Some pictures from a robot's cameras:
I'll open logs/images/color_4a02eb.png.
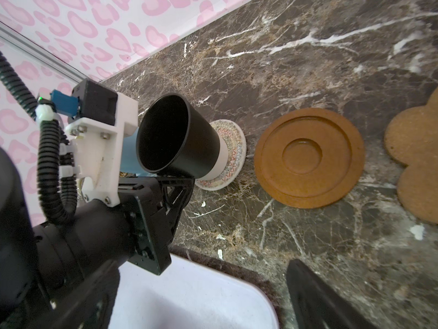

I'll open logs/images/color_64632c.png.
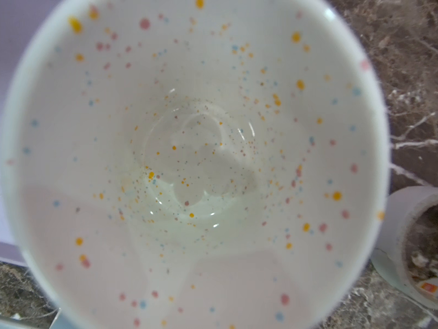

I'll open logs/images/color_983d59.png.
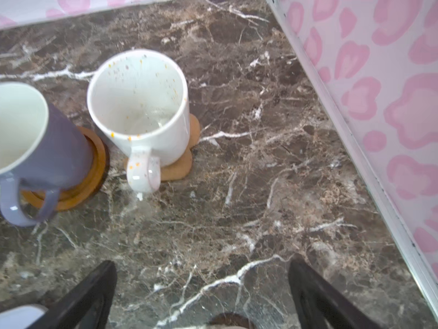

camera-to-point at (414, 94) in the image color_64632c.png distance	19 cm
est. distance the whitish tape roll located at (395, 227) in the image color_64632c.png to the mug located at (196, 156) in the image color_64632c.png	17 cm
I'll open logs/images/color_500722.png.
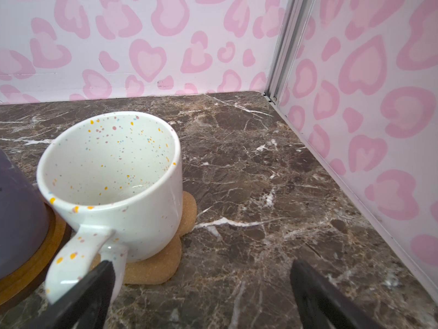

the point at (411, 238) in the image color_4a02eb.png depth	17 cm
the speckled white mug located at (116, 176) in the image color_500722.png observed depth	17 cm
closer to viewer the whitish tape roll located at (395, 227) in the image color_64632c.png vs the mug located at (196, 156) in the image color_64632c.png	the mug
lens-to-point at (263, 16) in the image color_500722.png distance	38 cm
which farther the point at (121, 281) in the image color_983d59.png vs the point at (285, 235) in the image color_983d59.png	the point at (285, 235) in the image color_983d59.png
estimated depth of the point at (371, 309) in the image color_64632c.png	19 cm
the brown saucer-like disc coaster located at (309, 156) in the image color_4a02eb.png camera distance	22 cm
